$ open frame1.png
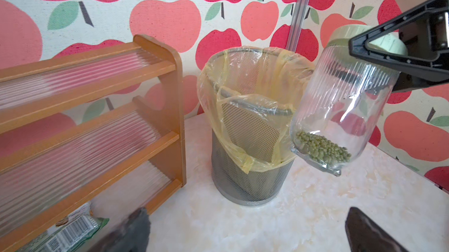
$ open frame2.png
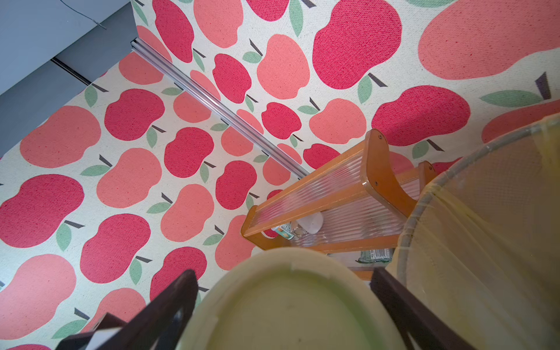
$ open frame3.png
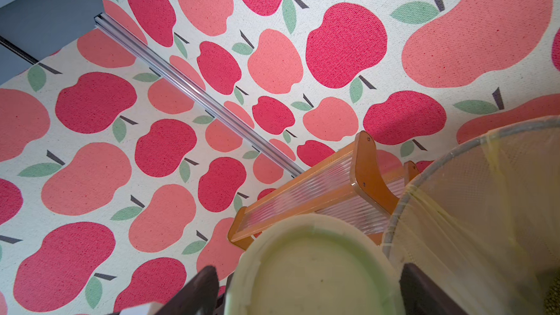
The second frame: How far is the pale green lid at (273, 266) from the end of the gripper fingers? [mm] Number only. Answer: 26
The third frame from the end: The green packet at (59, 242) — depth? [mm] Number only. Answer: 314
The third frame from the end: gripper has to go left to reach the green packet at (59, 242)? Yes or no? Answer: yes
